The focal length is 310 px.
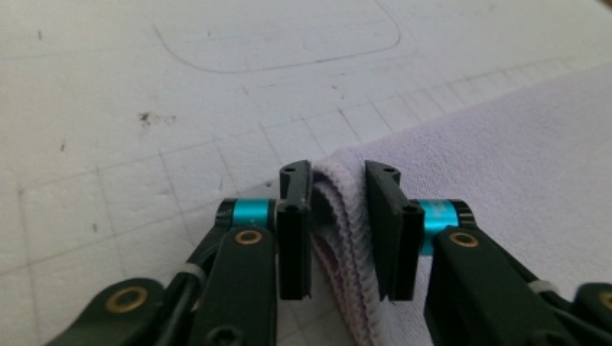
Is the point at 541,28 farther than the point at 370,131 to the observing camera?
Yes

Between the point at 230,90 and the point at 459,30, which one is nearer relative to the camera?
the point at 230,90

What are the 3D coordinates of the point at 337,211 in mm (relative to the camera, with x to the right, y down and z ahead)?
(9, 11, 88)

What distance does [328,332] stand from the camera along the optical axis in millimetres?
89

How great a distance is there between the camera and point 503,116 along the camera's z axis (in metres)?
0.161

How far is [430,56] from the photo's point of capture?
19.4cm

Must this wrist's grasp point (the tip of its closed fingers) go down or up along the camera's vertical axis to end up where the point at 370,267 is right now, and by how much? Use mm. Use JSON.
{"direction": "down", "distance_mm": 18}

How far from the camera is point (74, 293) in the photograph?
0.083 meters

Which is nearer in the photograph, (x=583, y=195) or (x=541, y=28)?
(x=583, y=195)

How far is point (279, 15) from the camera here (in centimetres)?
17.5

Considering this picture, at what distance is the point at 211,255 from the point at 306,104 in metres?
0.091

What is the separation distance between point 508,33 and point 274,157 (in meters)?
0.233

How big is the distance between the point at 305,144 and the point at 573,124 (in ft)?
0.498

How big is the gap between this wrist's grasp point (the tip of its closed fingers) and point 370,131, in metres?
0.045

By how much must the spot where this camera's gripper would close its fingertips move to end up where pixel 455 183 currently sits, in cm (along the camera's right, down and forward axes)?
(4.8, -0.3, 0.7)

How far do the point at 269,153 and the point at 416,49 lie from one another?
0.422 feet

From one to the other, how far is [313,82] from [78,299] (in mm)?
122

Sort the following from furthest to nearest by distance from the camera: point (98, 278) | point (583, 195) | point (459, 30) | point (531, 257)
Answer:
point (459, 30), point (583, 195), point (531, 257), point (98, 278)

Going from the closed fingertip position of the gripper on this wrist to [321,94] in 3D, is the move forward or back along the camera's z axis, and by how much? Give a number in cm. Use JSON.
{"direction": "forward", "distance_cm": 3.6}

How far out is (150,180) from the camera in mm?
104

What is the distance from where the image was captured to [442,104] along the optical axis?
171 mm

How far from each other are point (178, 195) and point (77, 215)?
29 millimetres

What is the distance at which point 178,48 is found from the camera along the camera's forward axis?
0.461 feet

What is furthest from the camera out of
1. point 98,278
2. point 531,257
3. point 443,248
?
point 531,257

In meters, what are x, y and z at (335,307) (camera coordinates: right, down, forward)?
(0.008, 0.038, 0.088)

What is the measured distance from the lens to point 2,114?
4.06 inches

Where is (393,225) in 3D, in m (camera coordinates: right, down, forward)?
(0.020, 0.012, 0.072)
